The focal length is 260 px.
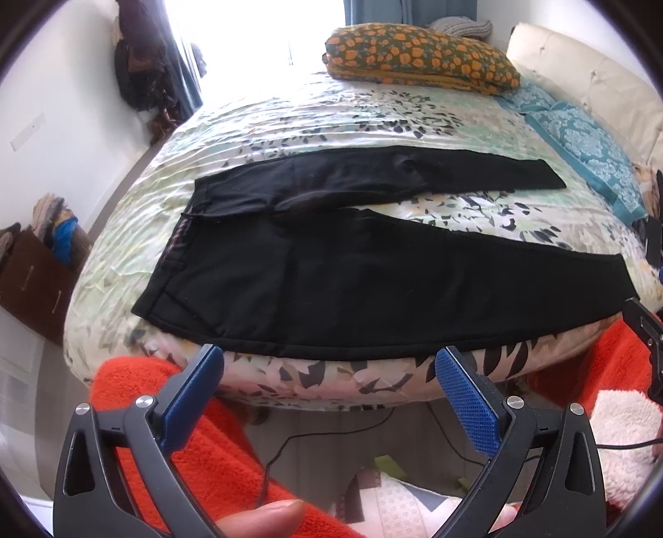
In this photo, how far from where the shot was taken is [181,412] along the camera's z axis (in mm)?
67

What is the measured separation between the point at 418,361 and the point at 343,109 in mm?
750

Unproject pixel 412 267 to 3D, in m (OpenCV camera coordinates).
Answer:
(0.110, -0.009, 0.323)

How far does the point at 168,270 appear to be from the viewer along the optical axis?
13.68 inches

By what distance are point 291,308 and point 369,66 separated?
1.072 meters

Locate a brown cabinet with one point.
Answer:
(33, 282)

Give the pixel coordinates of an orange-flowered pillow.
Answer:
[418, 53]

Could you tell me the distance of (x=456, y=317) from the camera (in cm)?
27.9

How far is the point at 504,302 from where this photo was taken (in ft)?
0.927

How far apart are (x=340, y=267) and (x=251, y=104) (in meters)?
0.883

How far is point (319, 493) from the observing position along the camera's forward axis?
50.6 cm

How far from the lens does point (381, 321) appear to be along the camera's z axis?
28.2cm

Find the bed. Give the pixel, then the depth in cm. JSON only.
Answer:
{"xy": [331, 112], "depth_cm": 68.0}

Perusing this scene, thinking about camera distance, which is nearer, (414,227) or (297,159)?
(414,227)

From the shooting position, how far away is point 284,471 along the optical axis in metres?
0.547

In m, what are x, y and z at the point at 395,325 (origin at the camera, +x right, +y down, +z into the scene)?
(0.076, 0.058, 0.279)

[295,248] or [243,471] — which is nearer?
[243,471]

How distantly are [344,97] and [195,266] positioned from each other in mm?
804

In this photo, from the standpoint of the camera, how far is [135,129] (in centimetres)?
160.6

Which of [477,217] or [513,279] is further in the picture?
[477,217]
